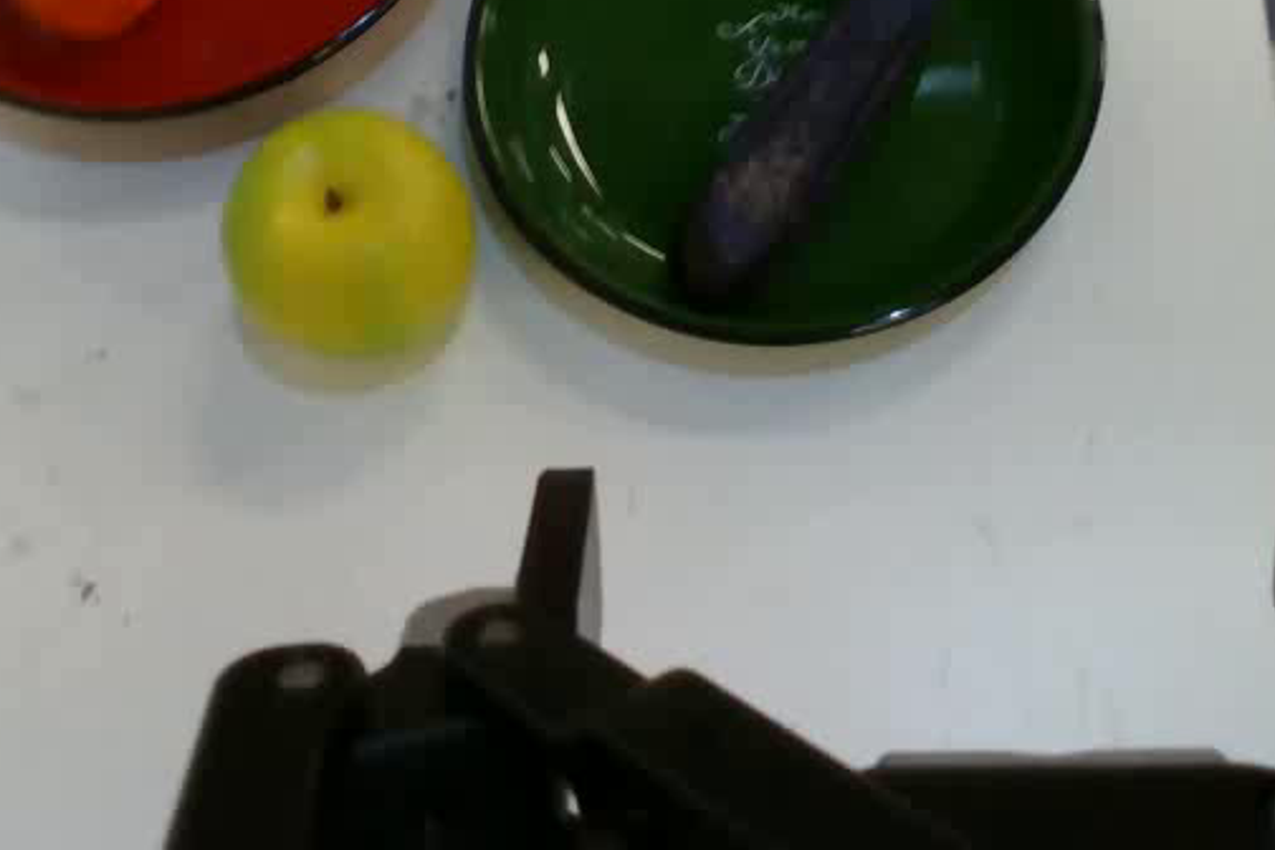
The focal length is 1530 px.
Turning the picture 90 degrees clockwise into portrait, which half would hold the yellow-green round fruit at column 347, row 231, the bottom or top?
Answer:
Top
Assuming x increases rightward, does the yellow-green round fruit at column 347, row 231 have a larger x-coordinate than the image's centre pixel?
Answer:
No
